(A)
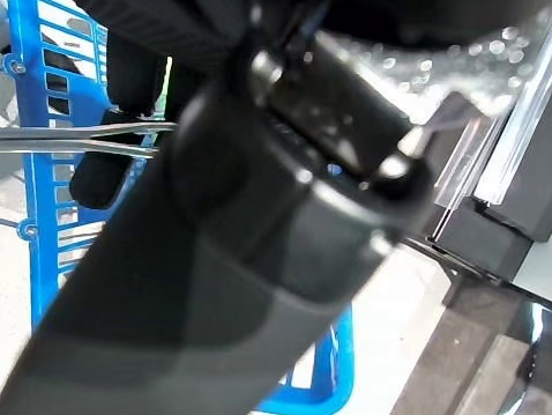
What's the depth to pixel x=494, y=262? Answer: From the lens, pixel x=494, y=262 is about 76.0 cm away.
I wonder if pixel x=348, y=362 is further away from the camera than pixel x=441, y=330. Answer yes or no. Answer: No
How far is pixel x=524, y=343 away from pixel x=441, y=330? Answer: The distance separating pixel x=524, y=343 and pixel x=441, y=330 is roughly 19.1 cm.
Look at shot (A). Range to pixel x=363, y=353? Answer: By my estimate, pixel x=363, y=353 is 87.9 cm from the camera.
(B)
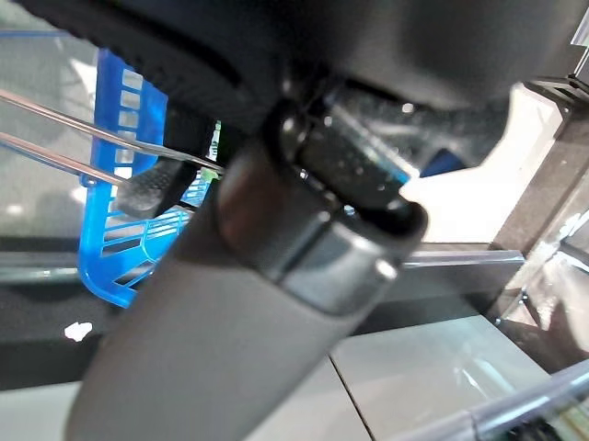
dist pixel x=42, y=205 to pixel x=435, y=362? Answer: Between pixel x=42, y=205 and pixel x=435, y=362, the distance is 110.4 cm.
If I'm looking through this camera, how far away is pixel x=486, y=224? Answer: The camera sees pixel x=486, y=224 at a depth of 108.6 cm.
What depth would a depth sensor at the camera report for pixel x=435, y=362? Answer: In camera coordinates, pixel x=435, y=362 has a depth of 88.5 cm.
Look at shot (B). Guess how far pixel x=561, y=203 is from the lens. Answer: Pixel x=561, y=203 sits 96.2 cm from the camera.
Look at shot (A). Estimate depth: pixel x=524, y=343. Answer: The z-distance from the camera to pixel x=524, y=343 is 90.5 cm.
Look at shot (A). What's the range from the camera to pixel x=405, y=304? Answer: Along the camera's viewing axis, pixel x=405, y=304 is 90.0 cm out.
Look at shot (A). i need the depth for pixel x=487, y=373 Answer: Along the camera's viewing axis, pixel x=487, y=373 is 86.8 cm out.
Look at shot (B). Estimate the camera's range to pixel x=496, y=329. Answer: Pixel x=496, y=329 has a depth from the camera of 110.7 cm.
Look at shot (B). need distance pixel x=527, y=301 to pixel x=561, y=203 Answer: Between pixel x=527, y=301 and pixel x=561, y=203, the distance is 44.4 cm.
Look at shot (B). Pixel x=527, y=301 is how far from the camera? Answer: By my estimate, pixel x=527, y=301 is 116.3 cm from the camera.
